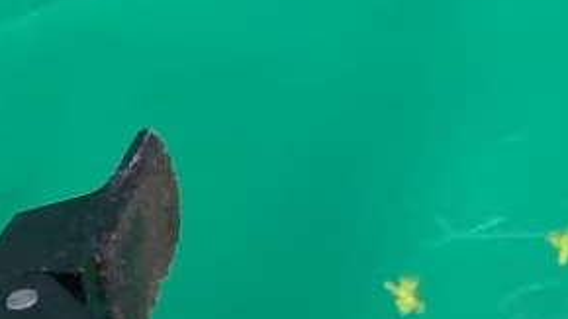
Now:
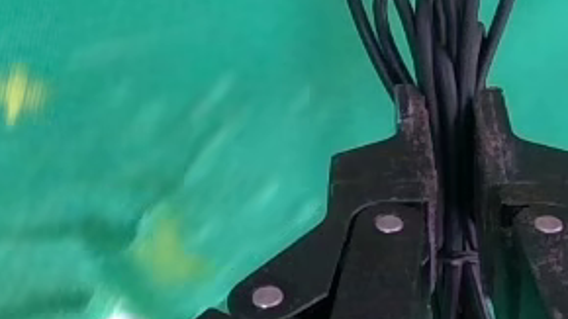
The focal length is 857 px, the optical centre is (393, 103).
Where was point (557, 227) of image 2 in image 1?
on the gripper
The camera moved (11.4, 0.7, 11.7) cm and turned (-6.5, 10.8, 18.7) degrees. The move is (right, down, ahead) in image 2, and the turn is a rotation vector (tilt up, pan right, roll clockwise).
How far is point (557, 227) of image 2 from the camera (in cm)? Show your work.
Match in image 1: it moves with the camera, so can't triangulate
Depth: about 11.3 cm
